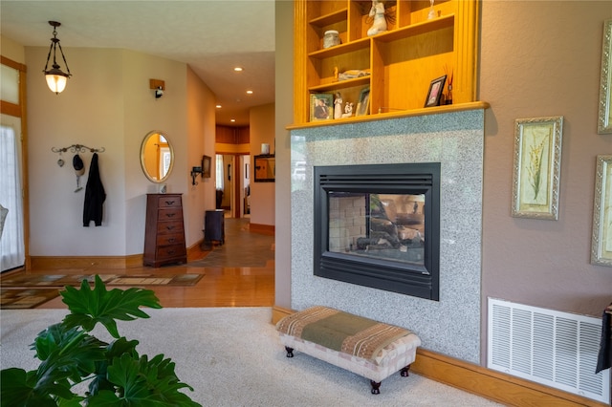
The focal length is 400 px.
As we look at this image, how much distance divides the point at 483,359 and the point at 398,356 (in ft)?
1.55

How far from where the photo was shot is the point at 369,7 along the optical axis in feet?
9.29

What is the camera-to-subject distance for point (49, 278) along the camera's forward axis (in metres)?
4.98

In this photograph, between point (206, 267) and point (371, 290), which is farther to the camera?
point (206, 267)

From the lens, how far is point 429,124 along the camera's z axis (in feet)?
7.92

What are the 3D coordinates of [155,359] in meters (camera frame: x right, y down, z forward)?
(-0.39, 0.41, 1.04)

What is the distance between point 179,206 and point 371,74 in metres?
4.08

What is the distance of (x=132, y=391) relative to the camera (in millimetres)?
851

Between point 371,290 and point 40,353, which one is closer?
point 40,353

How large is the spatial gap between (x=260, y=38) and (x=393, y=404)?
14.7ft

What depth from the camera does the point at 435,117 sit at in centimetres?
238

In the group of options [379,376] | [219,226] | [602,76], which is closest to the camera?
[602,76]

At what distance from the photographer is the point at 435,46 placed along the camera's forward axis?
2525 mm

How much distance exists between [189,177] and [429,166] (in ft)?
15.9

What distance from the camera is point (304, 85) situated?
3057 millimetres

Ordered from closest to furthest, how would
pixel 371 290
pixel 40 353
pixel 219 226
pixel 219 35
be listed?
pixel 40 353, pixel 371 290, pixel 219 35, pixel 219 226

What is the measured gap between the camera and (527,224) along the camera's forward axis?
208 cm

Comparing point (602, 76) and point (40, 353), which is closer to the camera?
point (40, 353)

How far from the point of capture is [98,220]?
542 centimetres

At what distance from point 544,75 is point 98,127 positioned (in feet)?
17.7

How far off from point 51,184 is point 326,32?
460cm

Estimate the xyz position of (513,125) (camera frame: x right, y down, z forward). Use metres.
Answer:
(1.10, -0.41, 2.11)

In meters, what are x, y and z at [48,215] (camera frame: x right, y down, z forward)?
(-3.59, 0.17, 5.55)
